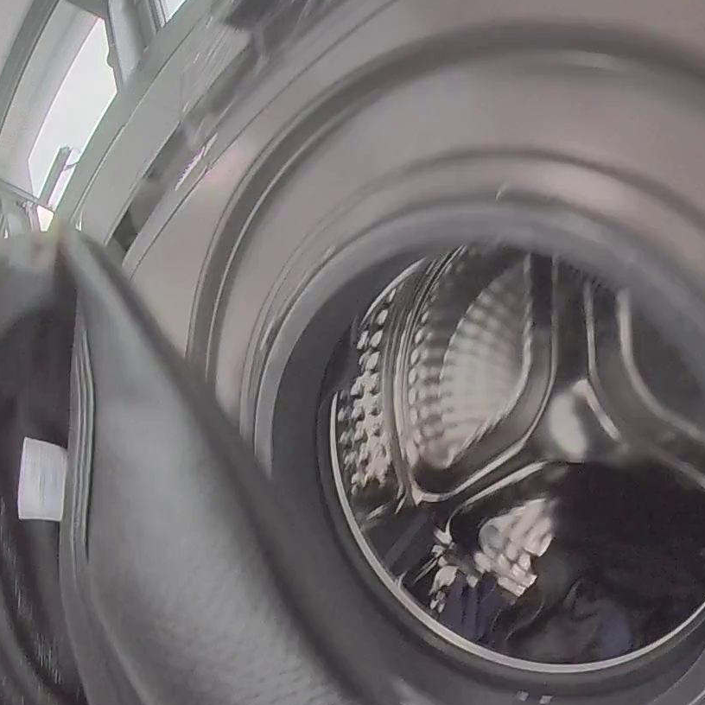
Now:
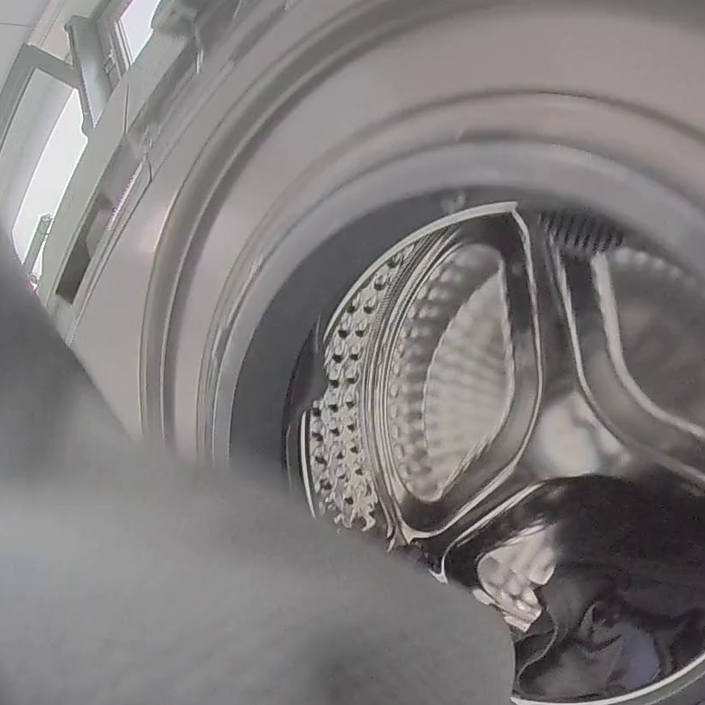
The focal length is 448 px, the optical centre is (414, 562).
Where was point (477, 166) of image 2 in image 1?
[511, 225]
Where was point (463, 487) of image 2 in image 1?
[473, 457]
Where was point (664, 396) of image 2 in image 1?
[667, 396]
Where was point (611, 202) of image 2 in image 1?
[620, 277]
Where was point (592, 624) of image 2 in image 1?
[575, 598]
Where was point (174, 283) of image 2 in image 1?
[224, 269]
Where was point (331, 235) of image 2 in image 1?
[378, 260]
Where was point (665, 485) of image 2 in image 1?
[659, 476]
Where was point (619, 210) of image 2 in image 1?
[626, 283]
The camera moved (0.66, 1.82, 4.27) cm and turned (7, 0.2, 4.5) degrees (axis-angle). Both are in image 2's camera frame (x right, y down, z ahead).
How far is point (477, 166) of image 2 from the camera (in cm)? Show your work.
In image 1: (511, 225)
Lens distortion: too large to triangulate
Depth by eye ≈ 11.9 cm
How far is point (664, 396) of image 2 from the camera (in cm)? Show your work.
In image 1: (667, 396)
Lens distortion: too large to triangulate
Depth by eye ≈ 35.0 cm
